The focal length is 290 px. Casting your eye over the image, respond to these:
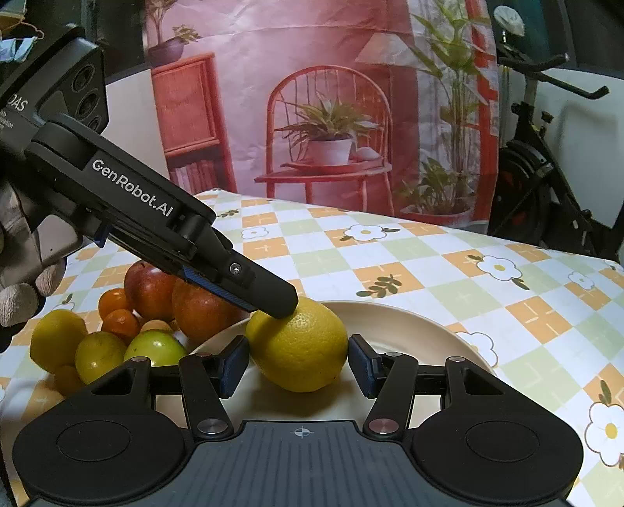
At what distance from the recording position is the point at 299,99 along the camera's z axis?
78.3 centimetres

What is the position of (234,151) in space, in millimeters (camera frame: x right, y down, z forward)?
(-200, -380, 838)

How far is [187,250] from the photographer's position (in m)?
0.094

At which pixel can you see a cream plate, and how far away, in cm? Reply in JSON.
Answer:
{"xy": [410, 324], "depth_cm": 18.6}

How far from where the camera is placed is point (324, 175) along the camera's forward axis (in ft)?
3.026

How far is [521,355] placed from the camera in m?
0.167

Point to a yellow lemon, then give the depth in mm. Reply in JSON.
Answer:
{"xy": [300, 347], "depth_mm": 130}

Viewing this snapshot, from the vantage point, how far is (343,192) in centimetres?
96.1

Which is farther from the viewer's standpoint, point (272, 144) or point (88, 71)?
point (272, 144)

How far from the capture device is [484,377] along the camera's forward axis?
0.071 metres

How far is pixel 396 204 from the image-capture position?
1005 millimetres

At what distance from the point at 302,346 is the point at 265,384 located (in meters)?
0.067

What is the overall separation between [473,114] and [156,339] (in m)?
1.203

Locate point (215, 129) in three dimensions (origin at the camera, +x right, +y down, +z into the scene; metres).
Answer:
(-0.257, -0.440, 0.792)

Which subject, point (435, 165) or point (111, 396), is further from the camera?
point (435, 165)

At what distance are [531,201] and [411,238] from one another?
3.244 ft

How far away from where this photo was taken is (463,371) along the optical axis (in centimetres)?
7.9

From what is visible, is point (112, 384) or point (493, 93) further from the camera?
point (493, 93)

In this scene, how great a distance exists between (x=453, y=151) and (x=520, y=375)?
3.351 feet
